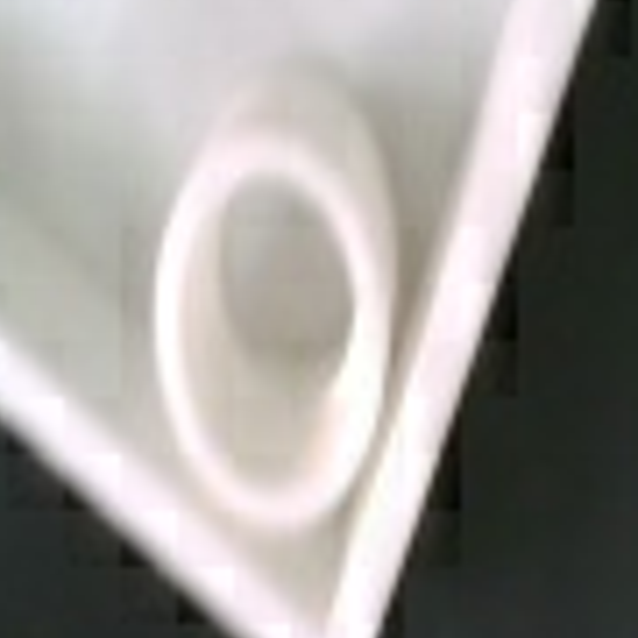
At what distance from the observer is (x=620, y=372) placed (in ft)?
0.60

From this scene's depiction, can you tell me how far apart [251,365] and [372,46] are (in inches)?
1.34

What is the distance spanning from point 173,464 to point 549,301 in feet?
0.20

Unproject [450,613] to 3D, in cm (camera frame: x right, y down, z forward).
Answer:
(2.3, 2.9, 19.2)

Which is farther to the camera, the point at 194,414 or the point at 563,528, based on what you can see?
the point at 563,528

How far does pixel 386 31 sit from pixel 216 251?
0.03m

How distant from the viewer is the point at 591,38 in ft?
0.57

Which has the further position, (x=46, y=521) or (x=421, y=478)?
(x=46, y=521)

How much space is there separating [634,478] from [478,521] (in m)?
0.03

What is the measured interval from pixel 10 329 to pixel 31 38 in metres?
0.03

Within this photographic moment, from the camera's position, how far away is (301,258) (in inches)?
7.21

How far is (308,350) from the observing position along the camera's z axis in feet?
0.61

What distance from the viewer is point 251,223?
0.18 meters

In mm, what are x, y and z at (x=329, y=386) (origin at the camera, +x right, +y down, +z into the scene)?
(2, 6, 177)

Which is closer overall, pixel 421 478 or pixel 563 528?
pixel 421 478

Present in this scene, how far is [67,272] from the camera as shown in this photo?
18.5cm

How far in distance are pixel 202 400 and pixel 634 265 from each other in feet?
0.23

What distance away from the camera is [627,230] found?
17.8 centimetres

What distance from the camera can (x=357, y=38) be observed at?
0.18 m

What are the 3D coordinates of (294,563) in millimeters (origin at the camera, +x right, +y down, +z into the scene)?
(-4, 20, 165)

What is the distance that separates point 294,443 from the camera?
6.61 inches
